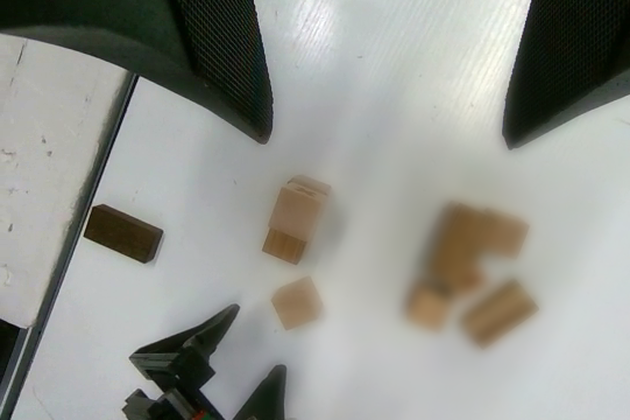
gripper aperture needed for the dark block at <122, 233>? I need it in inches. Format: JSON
{"value_in": 1.3}
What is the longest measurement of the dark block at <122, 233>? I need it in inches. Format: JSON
{"value_in": 2.5}
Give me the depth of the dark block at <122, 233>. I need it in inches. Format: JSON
{"value_in": 15.2}
